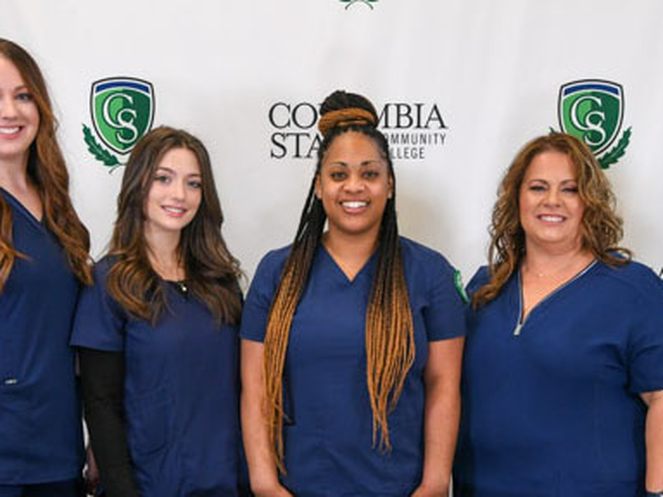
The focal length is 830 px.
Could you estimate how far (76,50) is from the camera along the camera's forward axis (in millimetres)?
2559

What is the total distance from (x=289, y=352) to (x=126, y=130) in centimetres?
114

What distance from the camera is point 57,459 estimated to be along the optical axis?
1783mm

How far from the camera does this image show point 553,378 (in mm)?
1746

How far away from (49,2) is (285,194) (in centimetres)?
92

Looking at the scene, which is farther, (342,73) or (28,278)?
(342,73)

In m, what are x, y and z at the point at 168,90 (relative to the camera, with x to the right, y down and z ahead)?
(-0.50, -0.49, 2.56)

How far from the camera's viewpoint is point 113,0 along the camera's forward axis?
2.54 m

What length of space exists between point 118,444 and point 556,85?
1651mm

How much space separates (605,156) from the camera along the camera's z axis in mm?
2542

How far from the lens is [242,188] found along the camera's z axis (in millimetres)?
2586

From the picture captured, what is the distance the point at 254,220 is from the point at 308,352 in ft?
3.03

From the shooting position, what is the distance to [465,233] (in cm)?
258

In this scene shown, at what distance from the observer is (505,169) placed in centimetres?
254

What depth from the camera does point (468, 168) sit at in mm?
2557

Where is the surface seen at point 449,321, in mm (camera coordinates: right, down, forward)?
(259, 160, 1802)

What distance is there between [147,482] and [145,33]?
141cm

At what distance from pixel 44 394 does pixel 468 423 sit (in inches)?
36.3

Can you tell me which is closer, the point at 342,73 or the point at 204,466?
the point at 204,466

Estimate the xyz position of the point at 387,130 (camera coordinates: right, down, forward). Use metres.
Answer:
(0.17, -0.37, 2.55)

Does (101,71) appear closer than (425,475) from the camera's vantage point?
No
